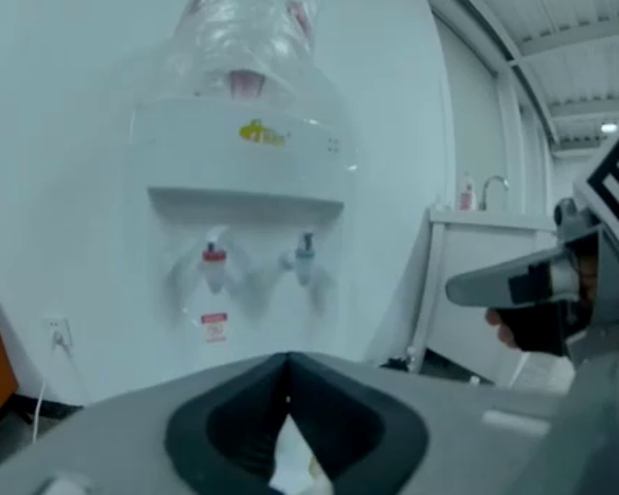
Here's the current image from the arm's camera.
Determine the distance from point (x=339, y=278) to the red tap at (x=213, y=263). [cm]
In the real scene, point (x=339, y=278) and the red tap at (x=213, y=263) are separated by 17.6 cm, point to point.
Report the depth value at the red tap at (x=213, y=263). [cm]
The red tap at (x=213, y=263) lies at roughly 22.0 cm from the camera.
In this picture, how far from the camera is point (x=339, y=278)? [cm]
The camera depth at point (x=339, y=278) is 31.2 cm.
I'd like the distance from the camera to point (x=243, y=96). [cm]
Point (x=243, y=96) appears at a camera distance of 28.6 cm.
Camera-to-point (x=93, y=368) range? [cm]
Point (x=93, y=368) has a depth from the camera of 39.6 cm.
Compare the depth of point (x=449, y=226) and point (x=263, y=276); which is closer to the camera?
Comparing how far point (x=449, y=226) and point (x=263, y=276) are from the camera, the nearer is point (x=263, y=276).
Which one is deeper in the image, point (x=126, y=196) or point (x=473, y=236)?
Out of point (x=473, y=236) and point (x=126, y=196), the one further from the camera is point (x=473, y=236).
